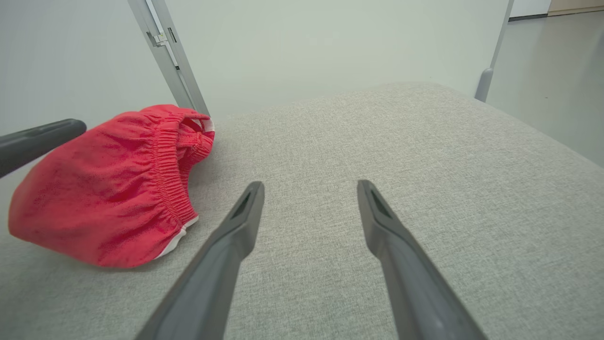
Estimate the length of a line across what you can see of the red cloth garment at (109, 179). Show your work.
Real span ≈ 12.2 cm
Opposite edges: (93, 264), (123, 113)
Span in pixels = √((123 - 93)² + (264 - 113)²) = 154 px
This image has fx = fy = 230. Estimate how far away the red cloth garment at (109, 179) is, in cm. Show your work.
Depth = focal length · real span / span in pixels = 230 · 12.2 / 154 = 18.2 cm
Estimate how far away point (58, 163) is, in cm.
16.8
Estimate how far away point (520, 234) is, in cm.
17.1
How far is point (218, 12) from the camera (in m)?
0.575
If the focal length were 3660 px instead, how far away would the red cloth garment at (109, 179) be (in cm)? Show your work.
Depth = focal length · real span / span in pixels = 3660 · 12.2 / 154 = 289.9 cm
